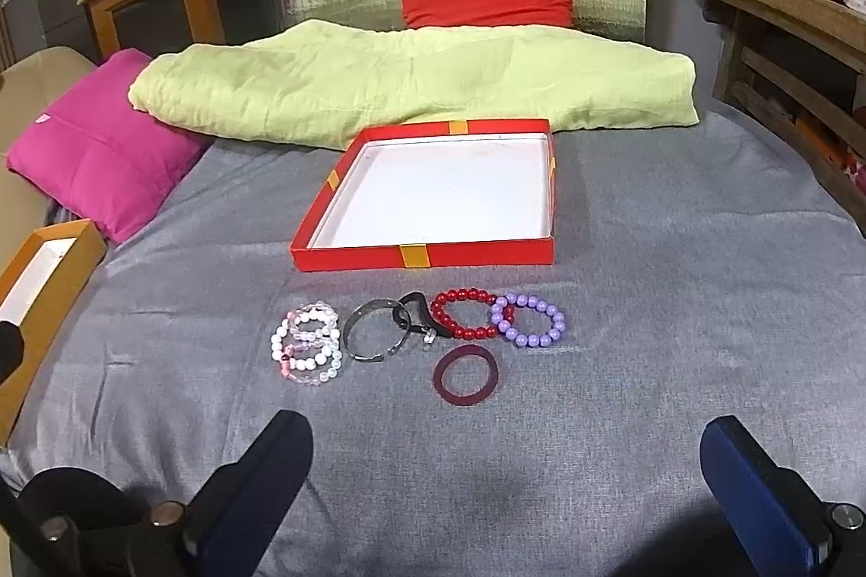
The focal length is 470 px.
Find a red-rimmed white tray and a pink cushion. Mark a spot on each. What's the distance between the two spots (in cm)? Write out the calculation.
Red-rimmed white tray: at (442, 194), depth: about 52.6 cm
Pink cushion: at (112, 153), depth: about 52.8 cm
Difference across the image: about 55.9 cm
Depth difference = 52.8 - 52.6 = 0.2 cm
Total distance = sqrt(difference across the image^2 + depth difference^2) = sqrt(55.9^2 + 0.2^2) = 55.9 cm
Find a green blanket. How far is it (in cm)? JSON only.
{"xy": [315, 84], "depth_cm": 60.8}
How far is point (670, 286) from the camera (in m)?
0.41
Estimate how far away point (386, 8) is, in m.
1.04
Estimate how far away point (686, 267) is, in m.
0.43
